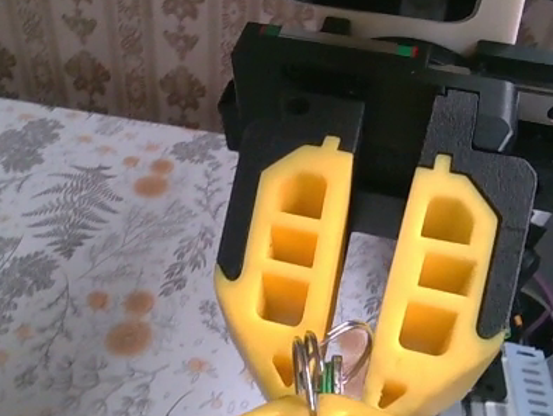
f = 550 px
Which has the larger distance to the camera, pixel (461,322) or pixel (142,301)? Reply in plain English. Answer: Looks like pixel (142,301).
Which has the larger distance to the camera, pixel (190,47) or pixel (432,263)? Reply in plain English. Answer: Looks like pixel (190,47).
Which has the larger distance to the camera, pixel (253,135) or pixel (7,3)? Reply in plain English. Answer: Looks like pixel (7,3).
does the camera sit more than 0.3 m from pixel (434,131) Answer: no
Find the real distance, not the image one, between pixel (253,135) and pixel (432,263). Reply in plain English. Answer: 0.051 m or so.
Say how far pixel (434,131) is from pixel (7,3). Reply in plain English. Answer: That's roughly 0.795 m.
